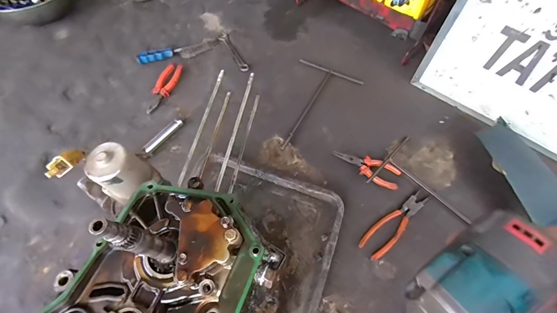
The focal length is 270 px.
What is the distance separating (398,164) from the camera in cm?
65.3

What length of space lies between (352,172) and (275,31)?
0.522 m

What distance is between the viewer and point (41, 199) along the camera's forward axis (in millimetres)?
636

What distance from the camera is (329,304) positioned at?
526 millimetres

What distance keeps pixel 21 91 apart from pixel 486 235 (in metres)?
1.065

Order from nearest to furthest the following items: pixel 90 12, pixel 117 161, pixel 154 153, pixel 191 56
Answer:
1. pixel 117 161
2. pixel 154 153
3. pixel 191 56
4. pixel 90 12

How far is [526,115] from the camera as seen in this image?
62.0 centimetres

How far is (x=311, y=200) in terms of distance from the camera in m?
0.609

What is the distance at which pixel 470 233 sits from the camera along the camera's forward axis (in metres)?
0.218

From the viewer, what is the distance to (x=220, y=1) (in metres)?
0.982

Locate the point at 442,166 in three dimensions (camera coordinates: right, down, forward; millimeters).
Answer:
(384, 23, 646)

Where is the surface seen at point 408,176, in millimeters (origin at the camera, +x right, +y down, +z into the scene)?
(295, 46, 623)

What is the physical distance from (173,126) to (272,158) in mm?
265

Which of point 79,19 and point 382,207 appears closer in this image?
point 382,207

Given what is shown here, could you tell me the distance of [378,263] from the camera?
0.557 m

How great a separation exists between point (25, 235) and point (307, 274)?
24.24 inches

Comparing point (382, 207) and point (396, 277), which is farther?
point (382, 207)

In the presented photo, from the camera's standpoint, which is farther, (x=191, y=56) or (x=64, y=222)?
(x=191, y=56)

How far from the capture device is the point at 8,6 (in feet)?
2.791

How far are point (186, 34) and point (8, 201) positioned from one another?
2.127ft

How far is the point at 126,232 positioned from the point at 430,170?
0.643 m

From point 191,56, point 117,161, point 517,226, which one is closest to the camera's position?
point 517,226

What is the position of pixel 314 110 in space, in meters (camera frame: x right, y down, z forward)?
(0.095, -0.121, 0.724)
